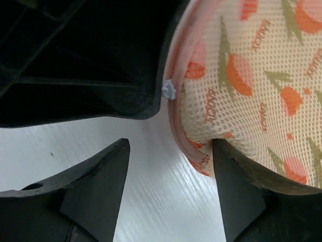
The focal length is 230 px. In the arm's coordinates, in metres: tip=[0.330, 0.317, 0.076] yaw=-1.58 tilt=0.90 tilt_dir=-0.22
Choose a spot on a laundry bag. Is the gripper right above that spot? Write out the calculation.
Laundry bag: pixel (283, 58)
Where the gripper would land: (158, 135)
Error right in the image ≈ 0.082 m
Error up in the image ≈ 0.058 m
Image right, in the arm's axes = (cos(yaw), sin(yaw)) = (cos(-1.58), sin(-1.58)) = (-0.009, -1.000)
Image up, in the arm's axes = (-sin(yaw), cos(yaw)) = (1.000, -0.009)
Move = error right · image right + error up · image up = 0.082 · (-0.009, -1.000) + 0.058 · (1.000, -0.009) = (0.057, -0.083) m
Target = tip + move = (0.330, 0.317) + (0.057, -0.083) = (0.387, 0.234) m
Distance to move = √(0.057² + (-0.083)²) = 0.101 m
Lined up (within 0.02 m)? 0.101 ≥ 0.02, so no
